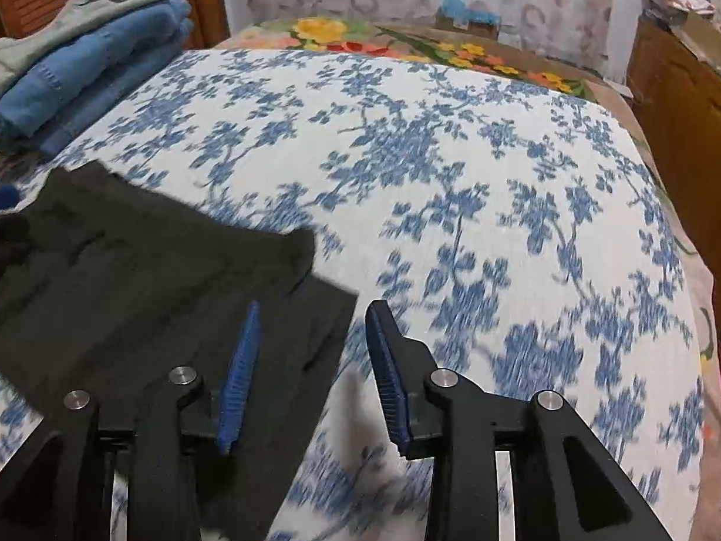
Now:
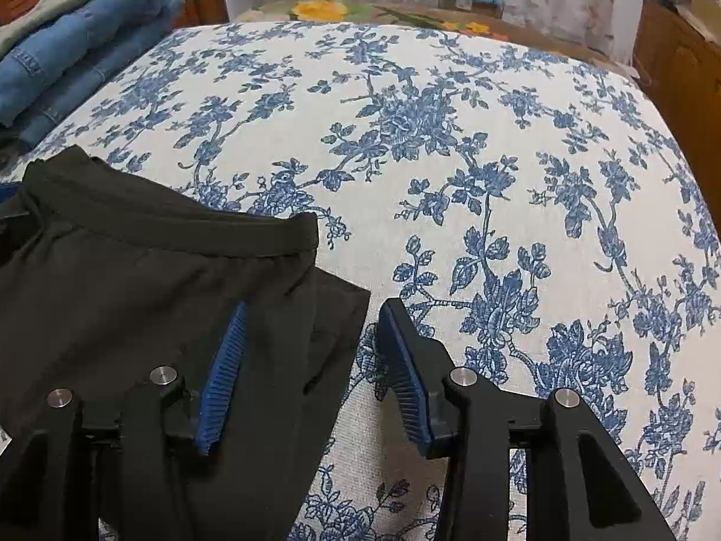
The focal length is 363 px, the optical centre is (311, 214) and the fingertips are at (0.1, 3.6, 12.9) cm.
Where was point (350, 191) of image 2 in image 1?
[343, 212]
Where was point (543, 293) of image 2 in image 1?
[503, 299]
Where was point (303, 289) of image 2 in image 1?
[302, 291]
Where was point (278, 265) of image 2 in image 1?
[281, 273]
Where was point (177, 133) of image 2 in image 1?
[192, 154]
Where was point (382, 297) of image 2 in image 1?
[368, 299]
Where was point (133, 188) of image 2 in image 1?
[153, 203]
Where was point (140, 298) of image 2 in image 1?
[159, 300]
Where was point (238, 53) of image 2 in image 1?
[245, 80]
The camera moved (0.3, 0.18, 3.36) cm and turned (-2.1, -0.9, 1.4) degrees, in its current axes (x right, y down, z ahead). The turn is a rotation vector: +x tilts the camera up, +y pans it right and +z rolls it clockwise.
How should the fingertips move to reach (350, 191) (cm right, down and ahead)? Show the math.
Same point in image 1: (343, 212)
Lens distortion: small
Corrected for the turn = (343, 212) rotated by (2.1, 0.9, -1.4) degrees = (349, 198)
Parallax in y = 198 − 191 = 7 px, too small to triangulate
Depth ≈ 17.3 cm
Right of the camera = (x − centre x) × depth / focal length = (350 − 311) × 17.3 / 363 = 1.9 cm
Down from the camera = (y − centre y) × depth / focal length = (191 − 214) × 17.3 / 363 = -1.1 cm
Offset = (right, down, depth) − fingertips = (1.9, -1.1, 17.3) − (0.1, 3.6, 12.9) = (1.8, -4.7, 4.4) cm
Between the fingers? no
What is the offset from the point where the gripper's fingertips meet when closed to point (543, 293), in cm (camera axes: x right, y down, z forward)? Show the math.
Same point in image 1: (503, 299)
Lens distortion: too large to triangulate
Depth ≈ 12.3 cm
Right of the camera ≈ 9.5 cm
Down from the camera ≈ 3.2 cm
Offset = (right, down, depth) − fingertips = (9.5, 3.2, 12.3) − (0.1, 3.6, 12.9) = (9.4, -0.4, -0.6) cm
Between the fingers? no
